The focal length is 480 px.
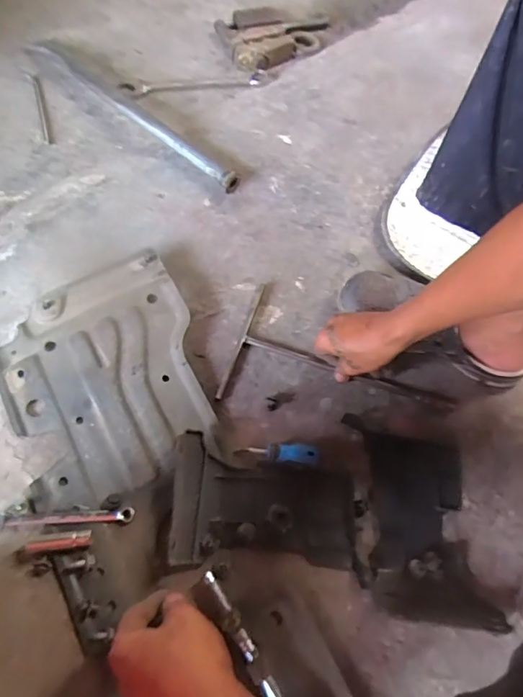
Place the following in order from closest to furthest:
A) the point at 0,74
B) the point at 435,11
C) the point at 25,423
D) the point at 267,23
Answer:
the point at 25,423
the point at 0,74
the point at 267,23
the point at 435,11

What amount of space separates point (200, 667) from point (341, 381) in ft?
1.29

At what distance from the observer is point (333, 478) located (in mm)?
585

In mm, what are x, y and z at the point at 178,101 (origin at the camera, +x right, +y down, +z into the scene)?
(-153, -456, 887)

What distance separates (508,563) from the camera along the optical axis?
55.9cm

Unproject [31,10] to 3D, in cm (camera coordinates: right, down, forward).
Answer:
(-45.1, -66.3, 94.4)

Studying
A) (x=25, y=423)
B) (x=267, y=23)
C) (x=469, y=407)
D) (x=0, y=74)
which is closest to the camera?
(x=25, y=423)

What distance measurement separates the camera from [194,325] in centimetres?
66.0

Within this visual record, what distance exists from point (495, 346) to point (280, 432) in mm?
298

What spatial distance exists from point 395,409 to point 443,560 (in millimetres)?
184

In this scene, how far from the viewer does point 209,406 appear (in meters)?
0.60

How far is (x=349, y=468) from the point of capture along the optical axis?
0.59m

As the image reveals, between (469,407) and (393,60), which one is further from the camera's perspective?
(393,60)

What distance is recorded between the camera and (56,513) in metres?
0.54

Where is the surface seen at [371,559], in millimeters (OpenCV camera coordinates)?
(125, 239, 547)

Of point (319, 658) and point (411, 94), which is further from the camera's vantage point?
point (411, 94)

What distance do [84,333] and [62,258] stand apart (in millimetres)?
140

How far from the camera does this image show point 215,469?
0.56m

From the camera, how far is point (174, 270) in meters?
0.68

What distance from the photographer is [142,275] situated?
0.66 meters

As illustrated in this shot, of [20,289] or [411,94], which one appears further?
[411,94]

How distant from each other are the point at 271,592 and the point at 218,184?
0.58 metres

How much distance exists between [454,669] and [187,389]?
1.396 feet
